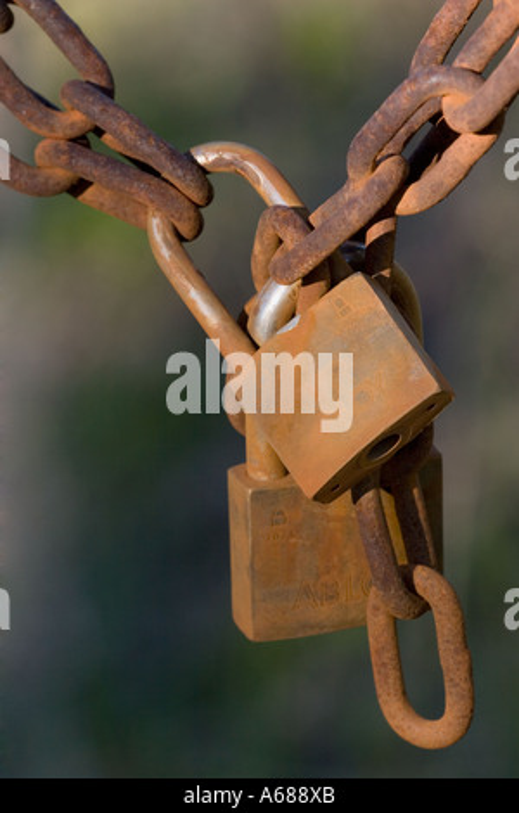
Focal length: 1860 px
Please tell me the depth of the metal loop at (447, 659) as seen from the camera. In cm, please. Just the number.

44.0

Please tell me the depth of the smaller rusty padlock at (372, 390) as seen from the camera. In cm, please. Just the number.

41.6

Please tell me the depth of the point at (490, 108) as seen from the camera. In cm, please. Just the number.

39.0

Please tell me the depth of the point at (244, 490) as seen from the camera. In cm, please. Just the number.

46.6

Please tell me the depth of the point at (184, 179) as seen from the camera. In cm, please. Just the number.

42.9

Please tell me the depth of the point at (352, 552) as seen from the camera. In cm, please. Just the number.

47.6

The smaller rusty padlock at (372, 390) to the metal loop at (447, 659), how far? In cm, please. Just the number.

7.1

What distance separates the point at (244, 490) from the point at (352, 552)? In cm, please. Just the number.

3.3

